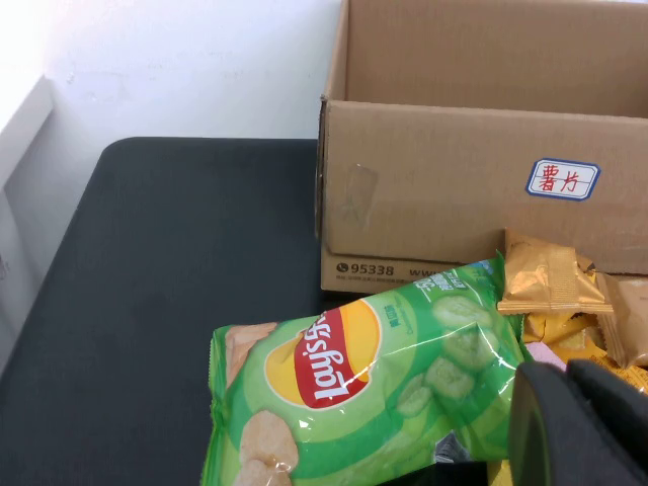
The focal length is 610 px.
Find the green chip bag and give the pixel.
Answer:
(359, 389)

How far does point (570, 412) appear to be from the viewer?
0.09m

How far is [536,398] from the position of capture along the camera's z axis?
0.316 ft

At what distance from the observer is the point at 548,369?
0.348ft

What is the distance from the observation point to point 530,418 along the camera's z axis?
99 mm

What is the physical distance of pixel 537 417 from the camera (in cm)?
9.3

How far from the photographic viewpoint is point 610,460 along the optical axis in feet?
0.26
